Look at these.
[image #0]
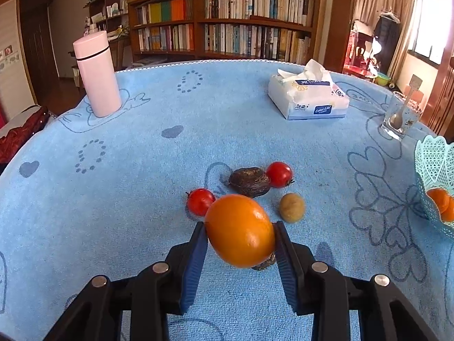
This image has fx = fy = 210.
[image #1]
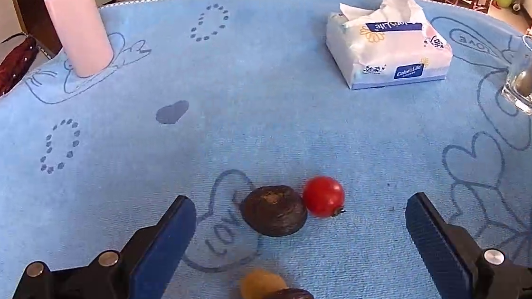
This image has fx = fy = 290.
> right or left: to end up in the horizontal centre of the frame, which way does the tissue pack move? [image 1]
Left.
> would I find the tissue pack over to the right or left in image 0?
Right.
